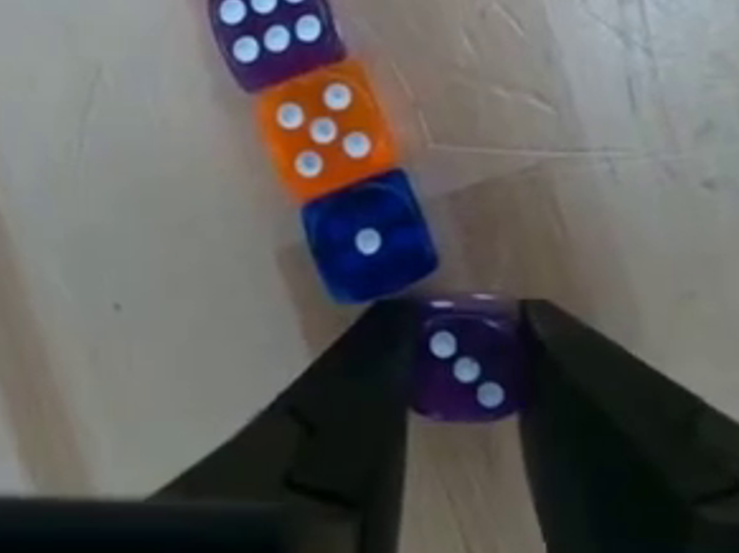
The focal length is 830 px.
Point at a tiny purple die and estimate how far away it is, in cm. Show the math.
Position in the image: (278, 44)
Opposite edges: (216, 43), (326, 2)
Apparent size = √((326 - 216)² + (43 - 2)²) = 117 px
Physical size ≈ 1.4 cm
Depth = focal length · physical size / apparent size = 830 · 1.4 / 117 = 9.9 cm
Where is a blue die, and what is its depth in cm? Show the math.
Position in the image: (369, 237)
Opposite edges: (315, 262), (421, 220)
Apparent size = √((421 - 315)² + (262 - 220)²) = 114 px
Physical size ≈ 1.4 cm
Depth = focal length · physical size / apparent size = 830 · 1.4 / 114 = 10.2 cm
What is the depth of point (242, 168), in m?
0.110
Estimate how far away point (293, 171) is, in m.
0.098
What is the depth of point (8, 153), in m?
0.110
